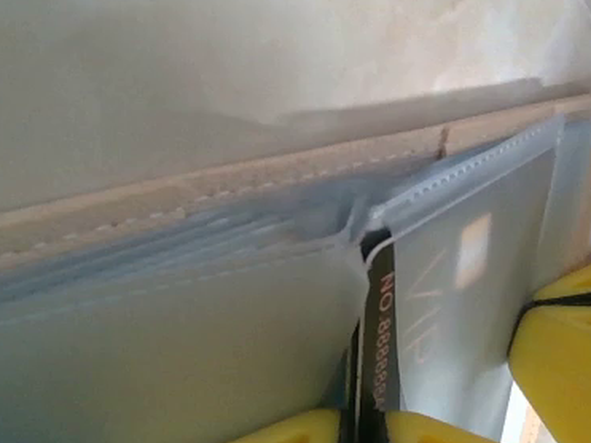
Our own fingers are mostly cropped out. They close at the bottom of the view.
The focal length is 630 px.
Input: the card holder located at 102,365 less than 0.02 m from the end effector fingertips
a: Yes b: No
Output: b
